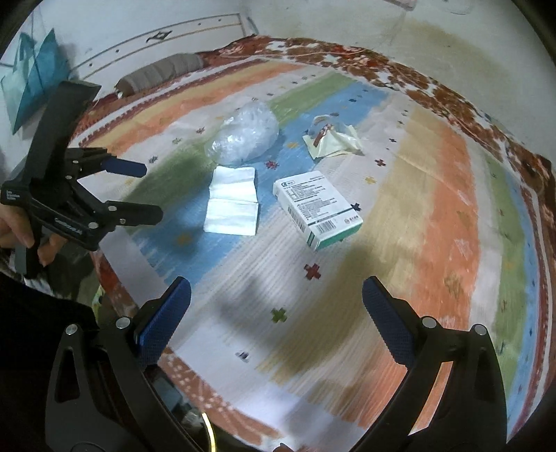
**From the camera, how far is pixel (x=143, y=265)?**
~21.8 cm

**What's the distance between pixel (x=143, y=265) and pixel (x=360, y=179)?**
~32.4 cm

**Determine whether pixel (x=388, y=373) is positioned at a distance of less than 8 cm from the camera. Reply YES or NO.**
NO

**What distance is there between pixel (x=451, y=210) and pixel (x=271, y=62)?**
~83.8 cm

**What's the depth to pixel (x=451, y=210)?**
~27.7 cm

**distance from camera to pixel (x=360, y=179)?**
~30.6 cm

